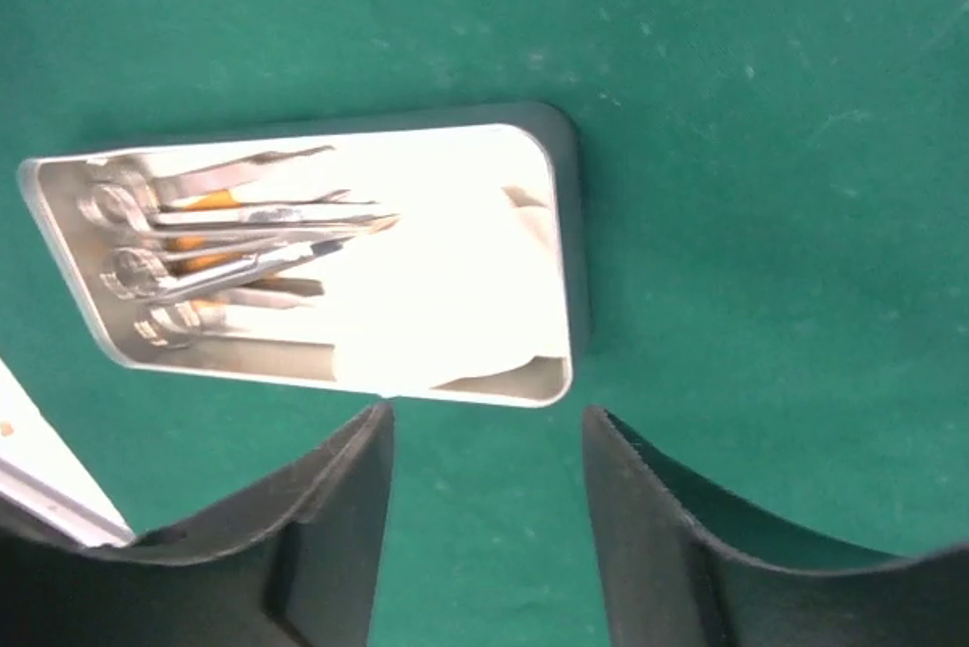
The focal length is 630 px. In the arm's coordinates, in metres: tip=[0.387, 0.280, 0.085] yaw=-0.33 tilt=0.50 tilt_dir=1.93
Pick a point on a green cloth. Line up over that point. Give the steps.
Green cloth: at (777, 105)
Where the gripper would land: (556, 301)
Gap right in the image ≈ 0.054 m
Gap up in the image ≈ 0.064 m
Image right, in the arm's axes = (cos(yaw), sin(yaw)) = (cos(-0.33), sin(-0.33)) = (0.946, -0.324)
Image up, in the arm's axes = (-sin(yaw), cos(yaw)) = (0.324, 0.946)
Move = gap right × image right + gap up × image up = 0.054 × (0.946, -0.324) + 0.064 × (0.324, 0.946) = (0.072, 0.043) m
Target = tip + move = (0.387, 0.280) + (0.072, 0.043) = (0.459, 0.323) m
Distance to move = √(0.072² + 0.043²) = 0.084 m
Lined up before moving (within 0.02 m)? 0.084 ≥ 0.02, so no
